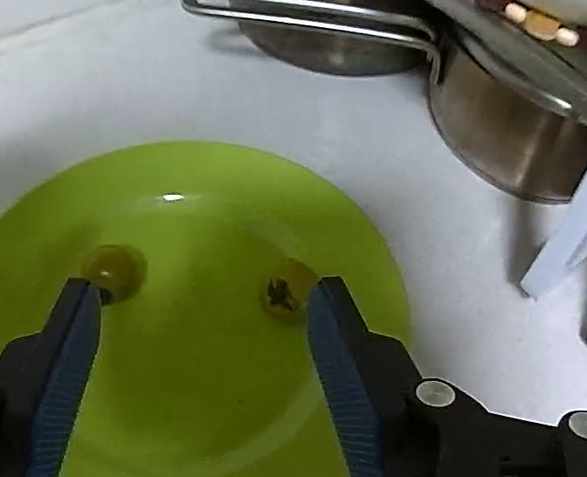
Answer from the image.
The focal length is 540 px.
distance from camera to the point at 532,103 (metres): 0.265
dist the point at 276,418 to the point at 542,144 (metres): 0.203
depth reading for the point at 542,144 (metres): 0.283
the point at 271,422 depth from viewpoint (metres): 0.226
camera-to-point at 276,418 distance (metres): 0.227
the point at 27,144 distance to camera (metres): 0.323
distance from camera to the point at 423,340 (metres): 0.261
